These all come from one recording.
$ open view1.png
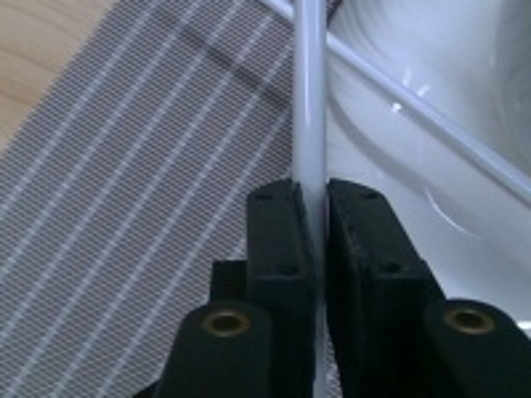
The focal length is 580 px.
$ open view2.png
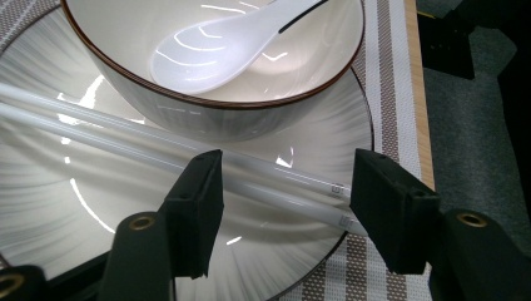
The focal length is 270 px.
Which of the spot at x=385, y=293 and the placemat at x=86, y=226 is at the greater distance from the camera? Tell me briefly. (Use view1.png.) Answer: the placemat at x=86, y=226
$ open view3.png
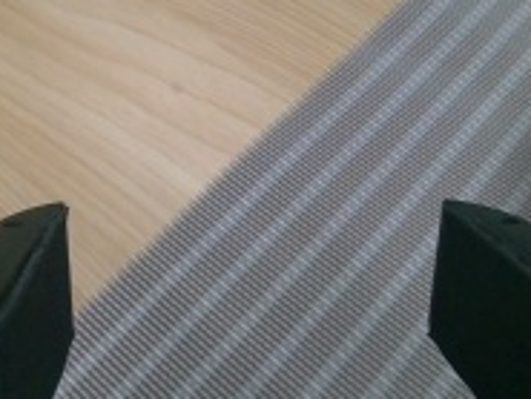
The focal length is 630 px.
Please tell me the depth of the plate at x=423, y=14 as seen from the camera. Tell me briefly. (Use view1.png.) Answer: It's 0.213 m away.
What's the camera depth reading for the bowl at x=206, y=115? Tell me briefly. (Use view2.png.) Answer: Looks like 0.087 m.
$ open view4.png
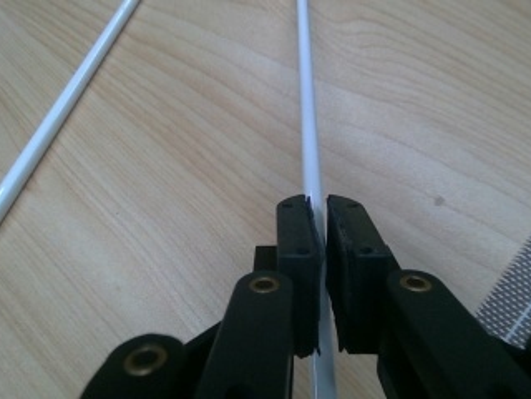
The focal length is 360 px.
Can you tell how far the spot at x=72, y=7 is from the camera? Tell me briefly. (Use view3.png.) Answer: Estimated at 0.234 m.
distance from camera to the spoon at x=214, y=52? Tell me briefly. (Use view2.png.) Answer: The depth is 0.136 m.
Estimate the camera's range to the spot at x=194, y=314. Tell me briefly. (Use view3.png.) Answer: I'd estimate 0.178 m.
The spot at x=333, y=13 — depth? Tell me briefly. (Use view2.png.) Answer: 0.125 m.
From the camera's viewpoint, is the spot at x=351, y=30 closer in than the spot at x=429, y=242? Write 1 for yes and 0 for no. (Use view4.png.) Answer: 0
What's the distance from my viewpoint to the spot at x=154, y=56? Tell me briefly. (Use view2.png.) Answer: About 0.137 m from the camera.
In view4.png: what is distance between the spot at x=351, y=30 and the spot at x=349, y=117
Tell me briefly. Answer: It's about 0.045 m.
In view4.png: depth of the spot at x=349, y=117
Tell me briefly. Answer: 0.156 m or so.
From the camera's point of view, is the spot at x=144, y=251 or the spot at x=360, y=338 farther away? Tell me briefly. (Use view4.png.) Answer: The spot at x=144, y=251 is further.
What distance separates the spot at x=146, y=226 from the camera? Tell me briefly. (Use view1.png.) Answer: It's about 0.205 m away.
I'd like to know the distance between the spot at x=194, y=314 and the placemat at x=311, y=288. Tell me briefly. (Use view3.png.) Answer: Roughly 0.035 m in a straight line.
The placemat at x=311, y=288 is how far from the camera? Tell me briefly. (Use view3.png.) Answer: The placemat at x=311, y=288 sits about 0.186 m away.
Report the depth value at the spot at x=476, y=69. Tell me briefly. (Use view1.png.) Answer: The camera is 0.216 m from the spot at x=476, y=69.
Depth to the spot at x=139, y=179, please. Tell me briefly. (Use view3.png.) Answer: 0.198 m from the camera.
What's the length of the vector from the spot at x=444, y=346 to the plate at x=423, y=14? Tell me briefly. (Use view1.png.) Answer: About 0.175 m.
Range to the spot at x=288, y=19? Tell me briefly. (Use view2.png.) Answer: 0.124 m.
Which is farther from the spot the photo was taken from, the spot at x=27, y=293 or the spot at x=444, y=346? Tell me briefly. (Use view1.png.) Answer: The spot at x=27, y=293 is more distant.
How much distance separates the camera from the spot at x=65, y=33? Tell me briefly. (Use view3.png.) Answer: Roughly 0.227 m.
